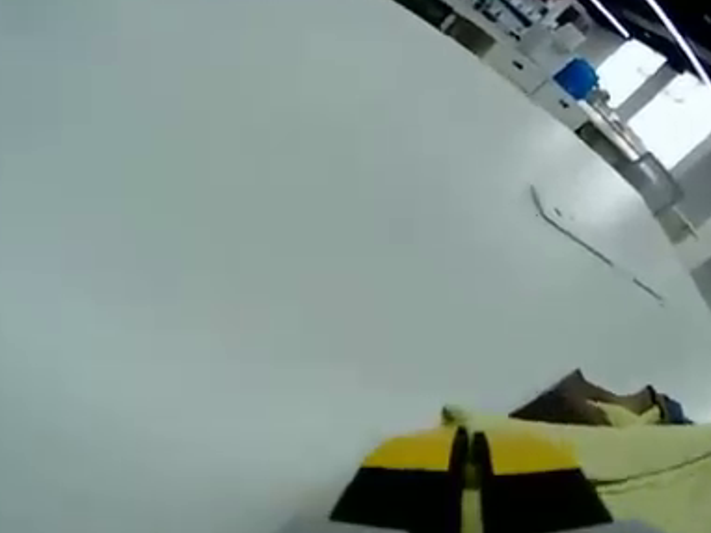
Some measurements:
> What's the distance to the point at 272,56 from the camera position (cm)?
28.3 cm
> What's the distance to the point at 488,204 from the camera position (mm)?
312 mm
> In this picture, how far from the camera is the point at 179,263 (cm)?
14.4 cm
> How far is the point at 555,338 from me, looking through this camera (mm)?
237 mm
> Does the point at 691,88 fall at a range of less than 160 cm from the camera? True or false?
False
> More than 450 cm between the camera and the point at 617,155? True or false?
False
